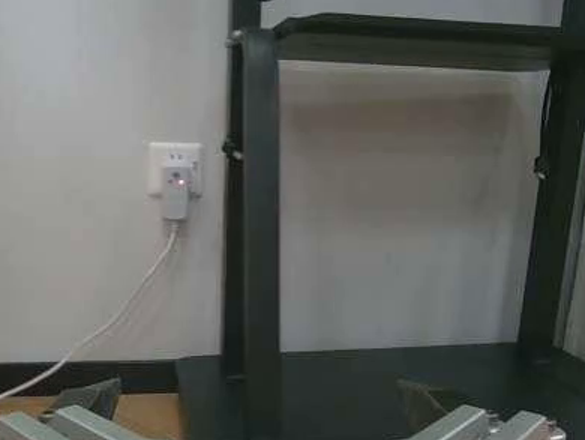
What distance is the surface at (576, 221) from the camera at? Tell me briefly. The surface at (576, 221) has a depth from the camera of 108.4 cm.
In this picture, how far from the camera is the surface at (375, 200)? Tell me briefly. The depth of the surface at (375, 200) is 105.6 cm.
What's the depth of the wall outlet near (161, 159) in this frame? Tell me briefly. The wall outlet near (161, 159) lies at roughly 95.3 cm from the camera.
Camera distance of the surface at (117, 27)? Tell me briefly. Seen from the camera, the surface at (117, 27) lies at a depth of 91.4 cm.
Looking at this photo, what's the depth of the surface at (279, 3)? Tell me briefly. The camera sees the surface at (279, 3) at a depth of 96.6 cm.
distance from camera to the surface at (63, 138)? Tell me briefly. The distance from the camera to the surface at (63, 138) is 92.1 cm.
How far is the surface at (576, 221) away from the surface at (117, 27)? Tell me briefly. The distance from the surface at (576, 221) to the surface at (117, 27) is 84.4 cm.
